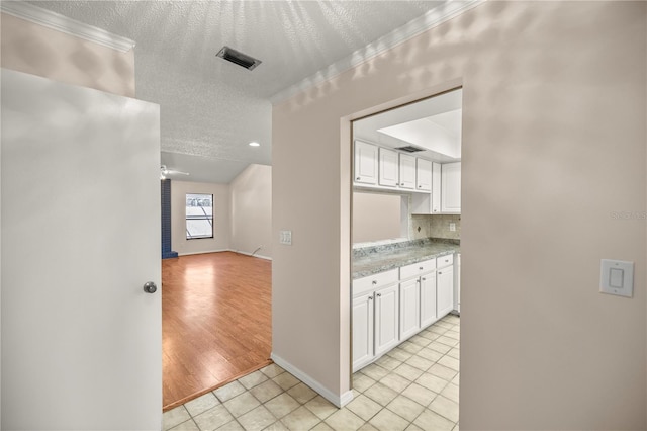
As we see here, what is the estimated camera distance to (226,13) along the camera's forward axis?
1.37 metres

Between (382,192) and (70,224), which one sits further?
(382,192)

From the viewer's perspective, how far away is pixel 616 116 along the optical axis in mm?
944

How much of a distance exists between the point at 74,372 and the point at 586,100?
2.45 metres

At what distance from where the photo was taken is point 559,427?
107cm

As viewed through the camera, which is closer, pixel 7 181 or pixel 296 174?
pixel 7 181

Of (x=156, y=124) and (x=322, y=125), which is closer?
(x=156, y=124)

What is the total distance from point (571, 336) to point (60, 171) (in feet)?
7.45

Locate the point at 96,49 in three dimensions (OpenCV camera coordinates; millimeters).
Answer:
(-1268, -929, 1522)

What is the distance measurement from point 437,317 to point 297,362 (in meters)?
1.79

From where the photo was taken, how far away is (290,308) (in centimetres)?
228

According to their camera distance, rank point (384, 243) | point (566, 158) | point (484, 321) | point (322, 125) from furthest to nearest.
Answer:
point (384, 243)
point (322, 125)
point (484, 321)
point (566, 158)

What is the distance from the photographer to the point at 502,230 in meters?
1.19

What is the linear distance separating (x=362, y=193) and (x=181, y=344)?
2.56 meters

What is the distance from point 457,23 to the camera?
1.31 metres

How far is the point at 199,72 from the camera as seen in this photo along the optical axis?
1.95m

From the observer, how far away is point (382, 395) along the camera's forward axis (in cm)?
201

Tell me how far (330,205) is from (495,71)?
1.17 meters

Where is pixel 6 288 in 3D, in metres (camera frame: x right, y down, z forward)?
(-1.32, 0.31, 1.14)

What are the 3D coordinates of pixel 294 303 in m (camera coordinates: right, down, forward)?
(-0.24, 0.72, 2.24)

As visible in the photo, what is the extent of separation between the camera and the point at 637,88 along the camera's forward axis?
0.91 metres

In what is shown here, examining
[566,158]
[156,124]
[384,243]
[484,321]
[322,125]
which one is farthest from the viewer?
[384,243]

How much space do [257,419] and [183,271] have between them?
5336 millimetres
